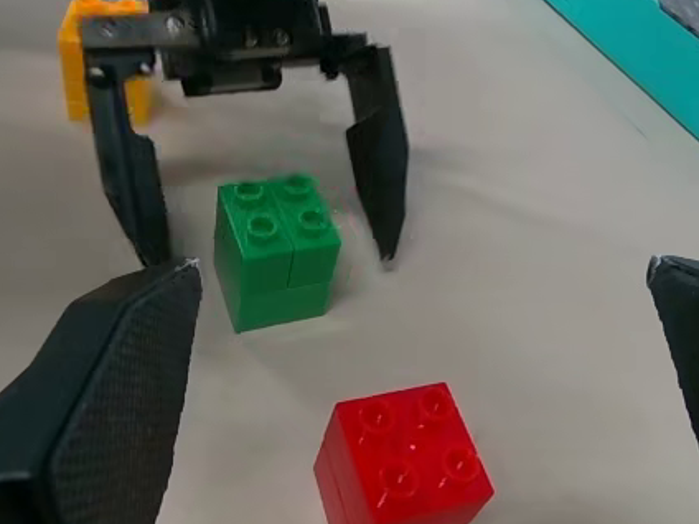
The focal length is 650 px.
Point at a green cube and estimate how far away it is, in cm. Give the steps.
Location: (276, 229)
Opposite edges: (263, 182), (291, 320)
Size in pixels = √((291 − 263)² + (320 − 182)²) = 141 px
True size ≈ 4.6 cm
Distance = focal length × true size ÷ size in pixels = 650 × 4.6 ÷ 141 = 21.2 cm
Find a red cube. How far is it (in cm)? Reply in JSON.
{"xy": [403, 483], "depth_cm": 14.6}
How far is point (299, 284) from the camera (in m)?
0.206
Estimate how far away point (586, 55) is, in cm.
40.9
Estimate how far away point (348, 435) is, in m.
0.152
